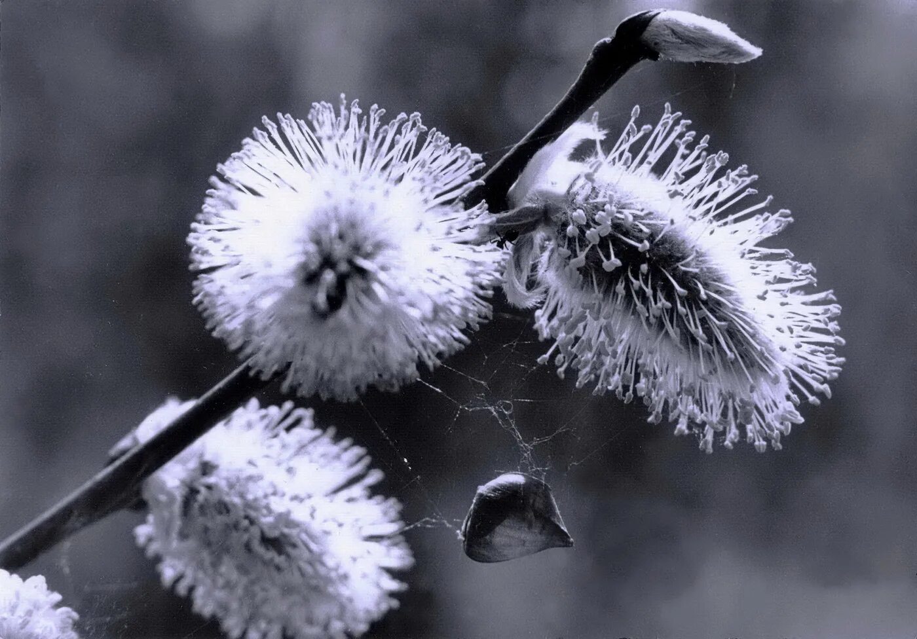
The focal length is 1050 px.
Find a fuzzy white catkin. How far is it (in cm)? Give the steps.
Position in the image: (672, 283)
Edges: (538, 154), (802, 418)
Apparent size = sqrt((802 - 538)**2 + (418 - 154)**2) = 373 px
Real size ~ 3.4 cm
Distance from the camera = focal length * real size / apparent size = 1050 * 3.4 / 373 = 9.6 cm
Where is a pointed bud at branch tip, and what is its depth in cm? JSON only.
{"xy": [696, 39], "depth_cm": 8.8}
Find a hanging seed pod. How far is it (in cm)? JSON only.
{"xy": [513, 520], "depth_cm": 10.5}
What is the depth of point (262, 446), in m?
0.095
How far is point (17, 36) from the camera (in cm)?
11.1
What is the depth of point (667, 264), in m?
0.093
